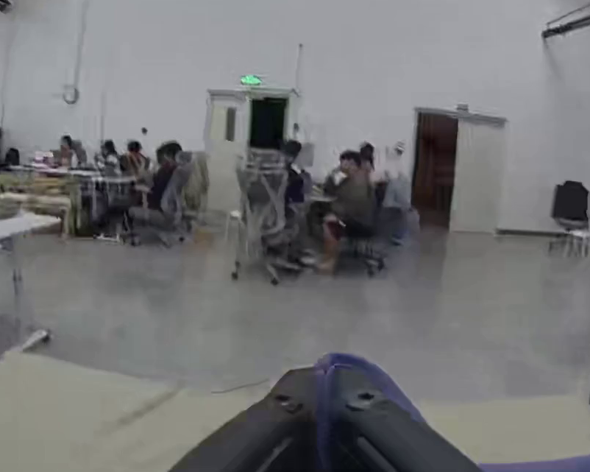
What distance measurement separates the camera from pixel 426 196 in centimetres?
699.6

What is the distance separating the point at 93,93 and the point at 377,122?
5132 mm

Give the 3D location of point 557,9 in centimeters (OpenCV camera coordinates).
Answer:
(494.7, -416.5, 605.5)

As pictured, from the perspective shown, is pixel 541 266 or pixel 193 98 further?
pixel 193 98

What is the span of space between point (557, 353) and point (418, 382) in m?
1.257

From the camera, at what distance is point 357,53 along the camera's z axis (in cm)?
651.5

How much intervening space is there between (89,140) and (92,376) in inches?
271.81

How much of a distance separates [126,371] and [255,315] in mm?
1221

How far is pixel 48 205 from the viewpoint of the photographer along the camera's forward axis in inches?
180.58

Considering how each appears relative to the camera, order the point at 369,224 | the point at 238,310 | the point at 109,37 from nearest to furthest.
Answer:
the point at 238,310 < the point at 369,224 < the point at 109,37

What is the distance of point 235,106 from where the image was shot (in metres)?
6.806

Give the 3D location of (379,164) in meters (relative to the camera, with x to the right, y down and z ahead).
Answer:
(1.416, -1.191, 6.874)

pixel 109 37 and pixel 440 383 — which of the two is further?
pixel 109 37

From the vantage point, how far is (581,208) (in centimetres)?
573.0

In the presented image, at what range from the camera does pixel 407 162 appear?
22.444 feet

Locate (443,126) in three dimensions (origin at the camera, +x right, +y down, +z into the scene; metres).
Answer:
(2.568, -1.860, 6.738)

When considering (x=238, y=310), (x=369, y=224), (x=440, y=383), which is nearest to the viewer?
(x=440, y=383)

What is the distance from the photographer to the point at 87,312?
2.850 meters

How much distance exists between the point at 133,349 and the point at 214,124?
16.830 ft

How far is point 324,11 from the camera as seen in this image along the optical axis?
6393 mm

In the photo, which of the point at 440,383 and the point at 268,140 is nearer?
the point at 440,383

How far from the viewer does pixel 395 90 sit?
260.24 inches

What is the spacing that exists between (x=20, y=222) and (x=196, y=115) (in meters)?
5.262
